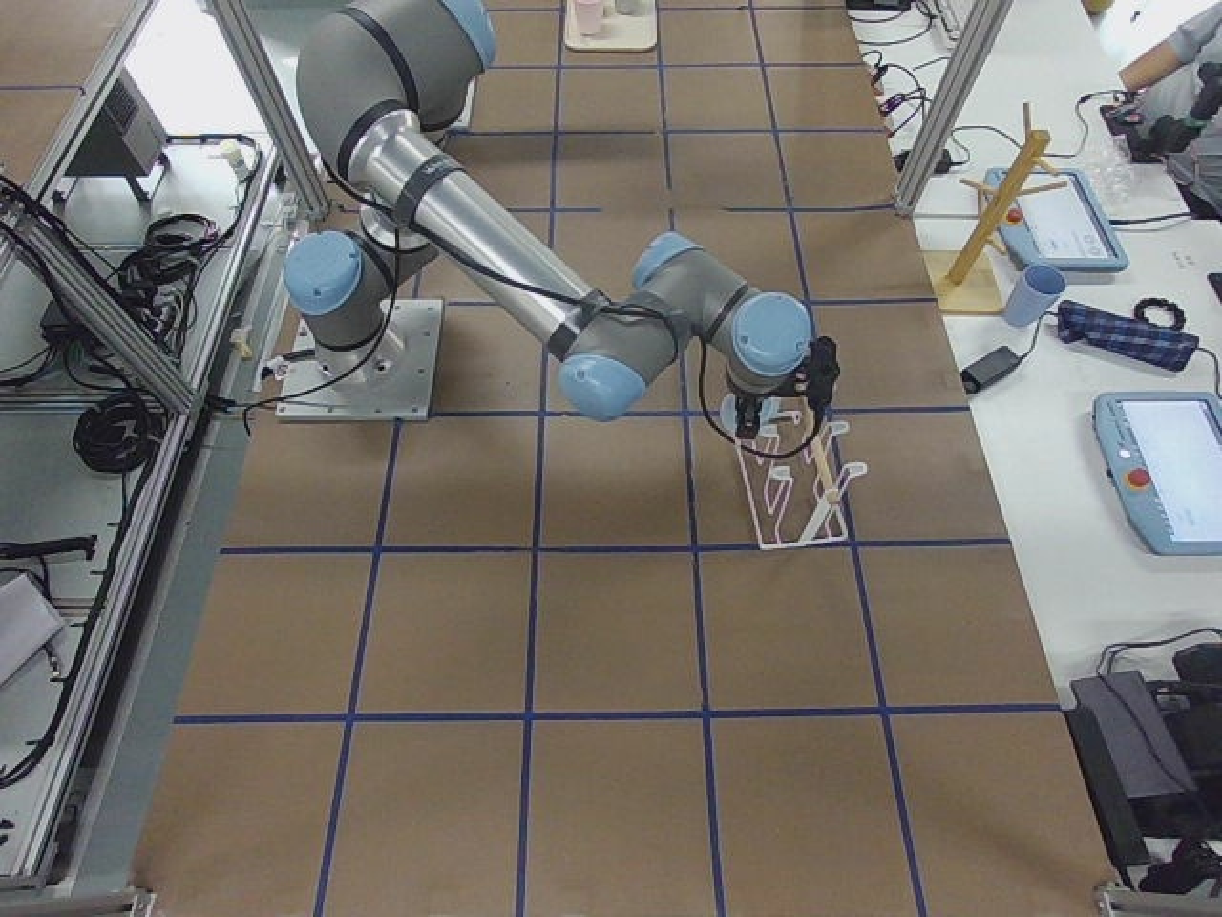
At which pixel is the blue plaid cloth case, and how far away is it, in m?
(1133, 339), 1.303 m
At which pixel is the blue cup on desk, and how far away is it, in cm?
(1037, 287), 129.5 cm
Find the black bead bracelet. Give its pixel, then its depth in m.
(1142, 304), 1.381 m
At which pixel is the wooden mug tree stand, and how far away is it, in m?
(970, 276), 1.396 m
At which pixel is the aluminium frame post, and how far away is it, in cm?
(957, 92), 118.2 cm
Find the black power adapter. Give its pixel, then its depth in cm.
(999, 362), 129.5 cm
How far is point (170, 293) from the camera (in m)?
2.137
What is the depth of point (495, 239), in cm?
66.7
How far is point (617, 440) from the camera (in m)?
1.154
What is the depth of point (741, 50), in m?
1.691
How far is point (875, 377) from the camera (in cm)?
121.5
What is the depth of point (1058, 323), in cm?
135.0
